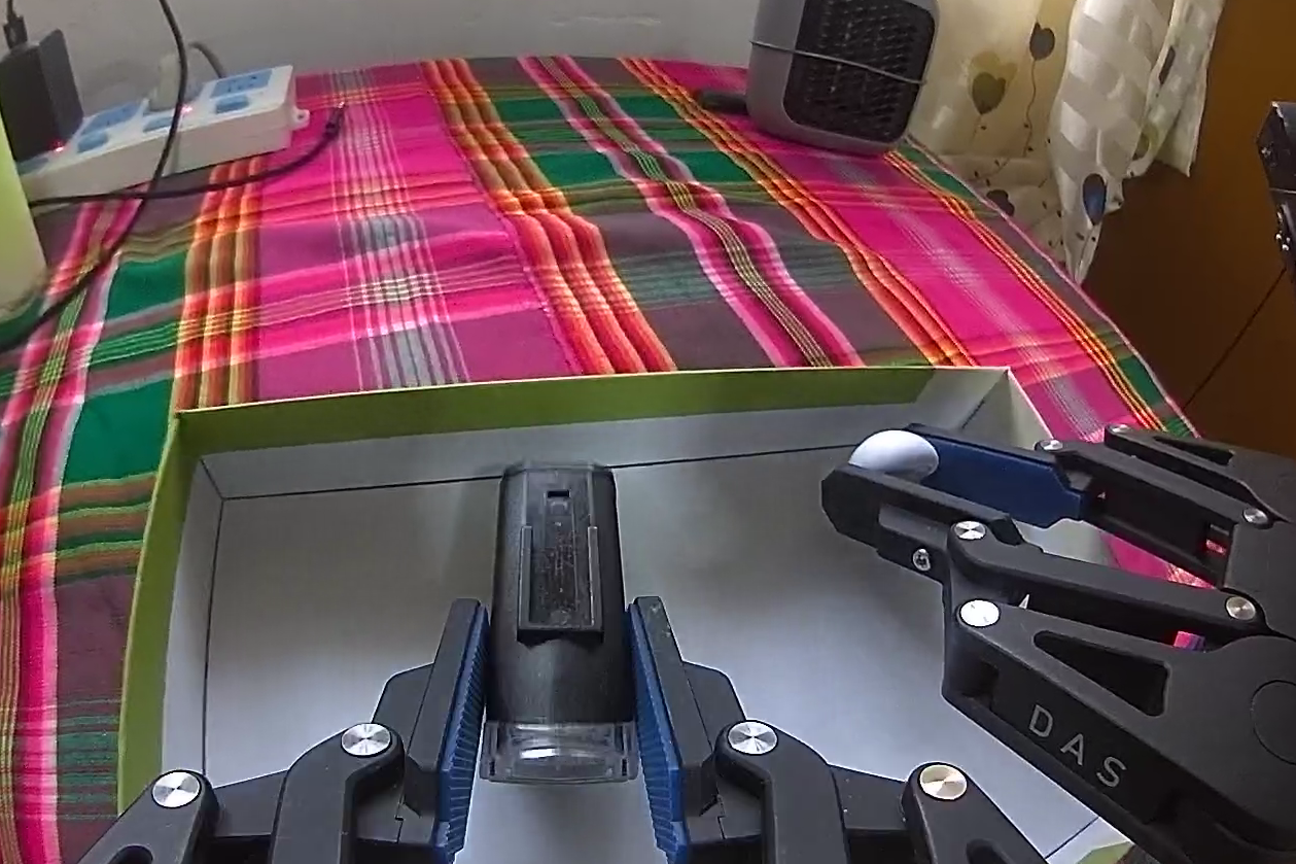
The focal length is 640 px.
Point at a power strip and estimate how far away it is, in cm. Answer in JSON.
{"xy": [243, 115], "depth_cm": 25.5}
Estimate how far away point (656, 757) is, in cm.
8.3
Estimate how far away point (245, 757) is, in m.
0.116
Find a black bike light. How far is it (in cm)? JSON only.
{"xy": [557, 668], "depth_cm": 10.6}
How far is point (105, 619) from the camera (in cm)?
13.0
